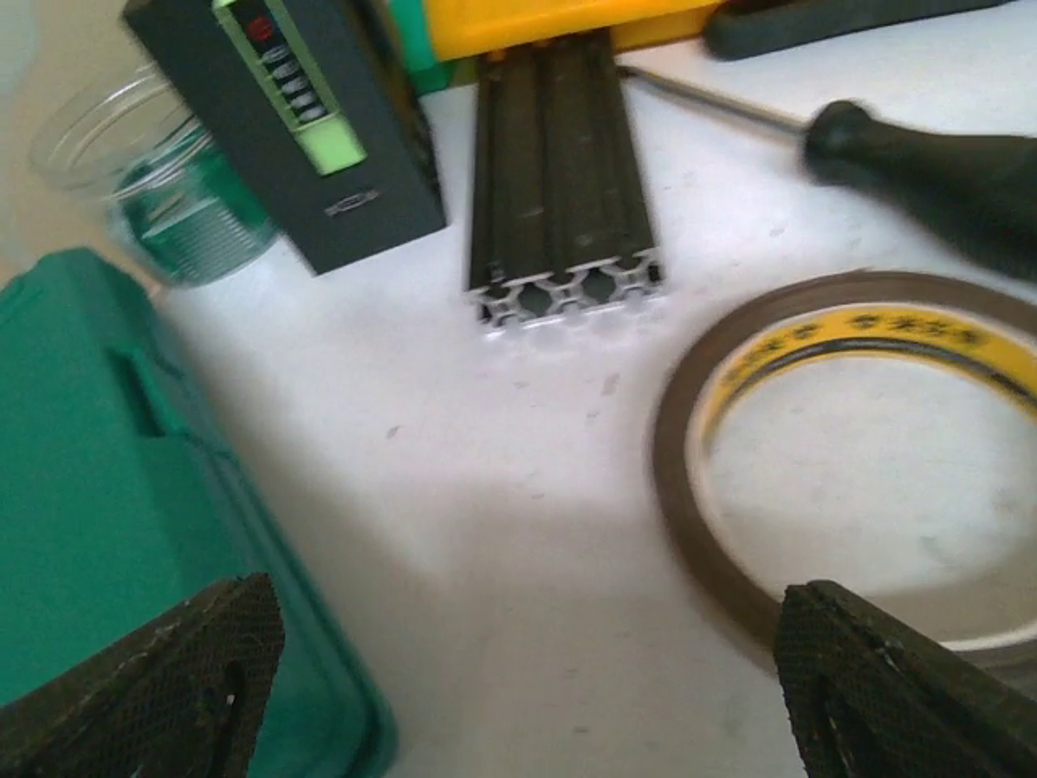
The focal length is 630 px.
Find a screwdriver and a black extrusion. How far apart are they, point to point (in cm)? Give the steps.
Screwdriver: at (963, 185), depth: about 15.6 cm
Black extrusion: at (563, 239), depth: about 19.3 cm
Difference in the image plane: about 9.8 cm
Depth difference = 19.3 - 15.6 = 3.7 cm
Total distance = sqrt(difference in the image plane^2 + depth difference^2) = sqrt(9.8^2 + 3.7^2) = 10.5 cm
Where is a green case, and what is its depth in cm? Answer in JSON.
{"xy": [132, 506], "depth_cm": 14.3}
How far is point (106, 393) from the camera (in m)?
0.170
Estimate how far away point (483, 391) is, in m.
0.193
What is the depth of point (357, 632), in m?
0.160
